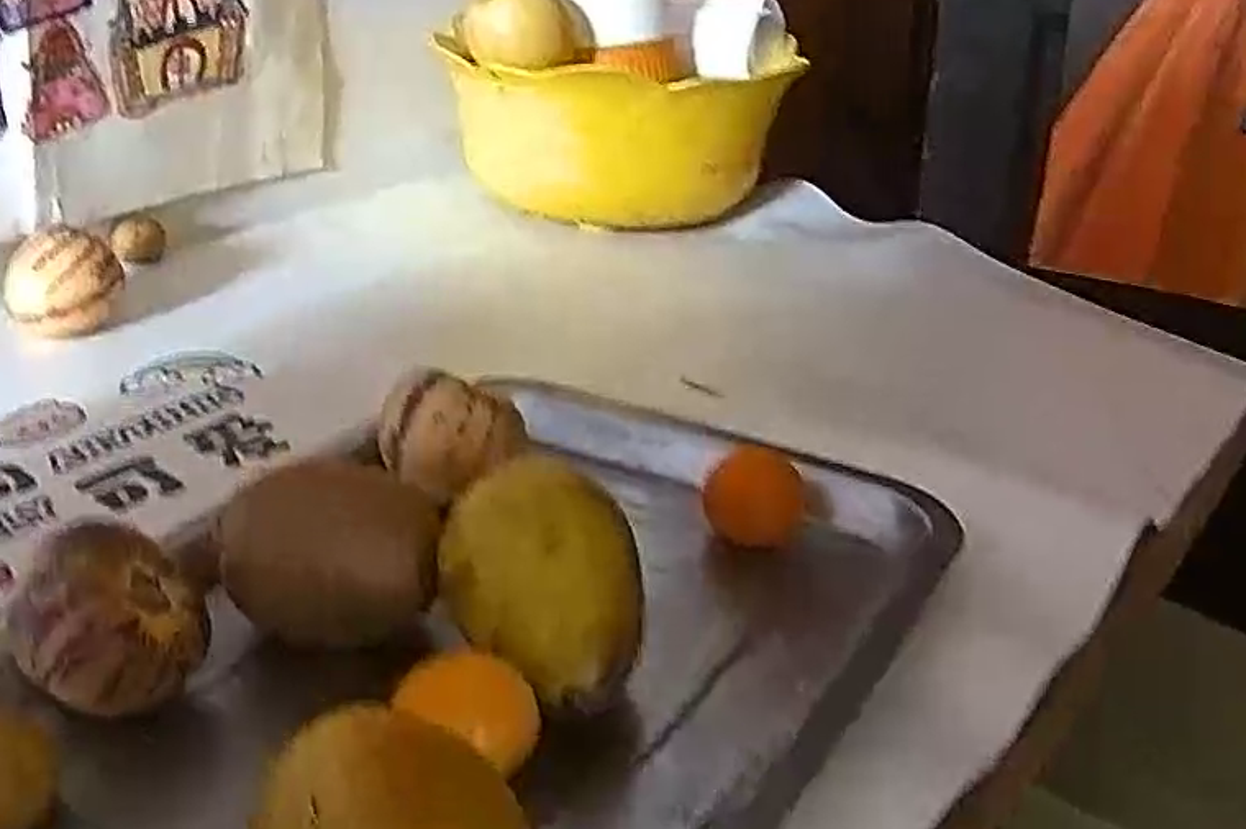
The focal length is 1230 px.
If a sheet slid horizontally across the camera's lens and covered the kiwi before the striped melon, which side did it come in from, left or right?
right
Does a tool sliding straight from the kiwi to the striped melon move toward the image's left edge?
yes
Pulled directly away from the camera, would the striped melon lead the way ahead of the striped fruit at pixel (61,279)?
no
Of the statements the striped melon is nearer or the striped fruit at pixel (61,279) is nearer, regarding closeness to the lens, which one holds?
the striped melon is nearer
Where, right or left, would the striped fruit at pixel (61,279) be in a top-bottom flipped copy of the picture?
left
